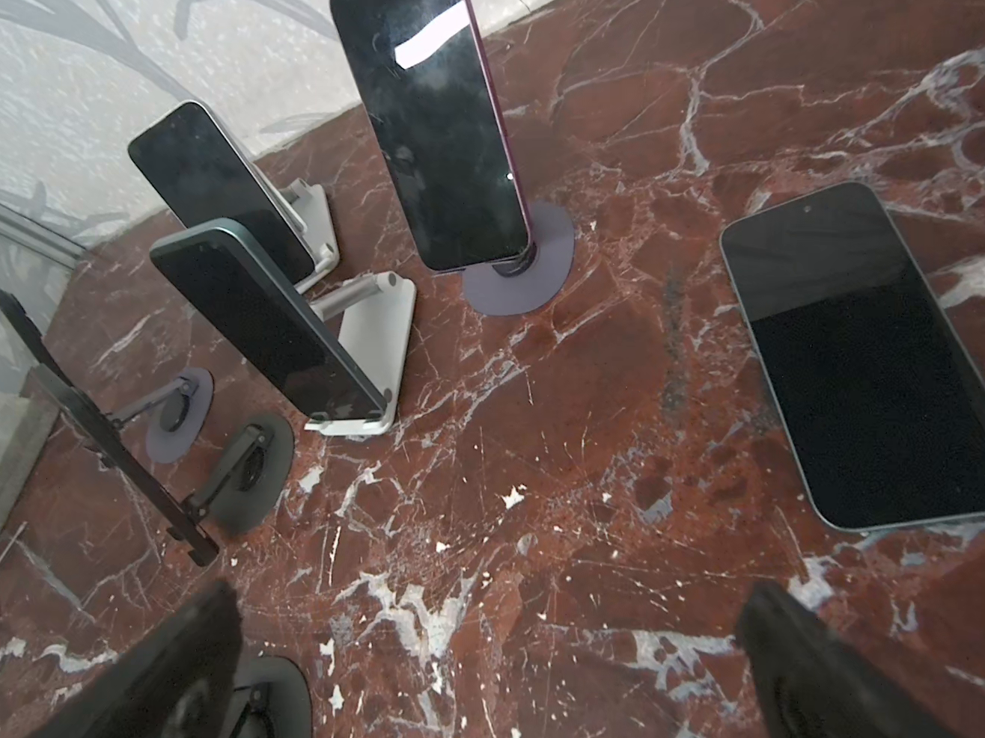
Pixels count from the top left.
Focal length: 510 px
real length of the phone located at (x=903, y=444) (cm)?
14.5 centimetres
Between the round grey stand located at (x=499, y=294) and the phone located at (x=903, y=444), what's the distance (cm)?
21.9 centimetres
